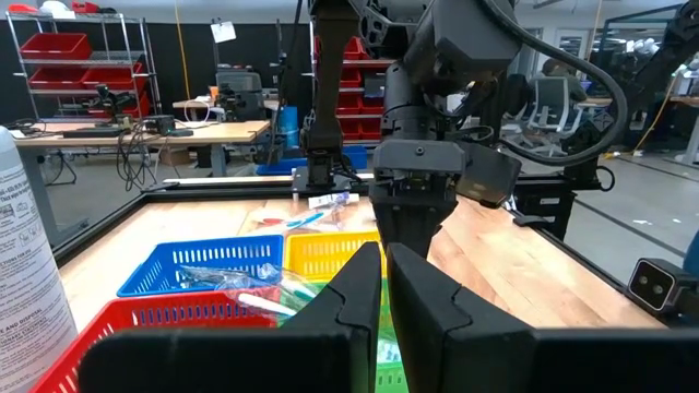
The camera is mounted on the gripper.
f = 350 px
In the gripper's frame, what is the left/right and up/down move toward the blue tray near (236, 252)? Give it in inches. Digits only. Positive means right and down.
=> -5.9, 5.8
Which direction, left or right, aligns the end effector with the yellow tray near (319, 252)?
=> left
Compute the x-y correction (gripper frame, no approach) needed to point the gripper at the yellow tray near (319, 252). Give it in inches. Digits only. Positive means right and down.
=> -2.1, 6.2
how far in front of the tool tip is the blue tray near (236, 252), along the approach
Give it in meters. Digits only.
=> 0.281
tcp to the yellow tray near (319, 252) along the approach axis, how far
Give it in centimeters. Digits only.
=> 29.7
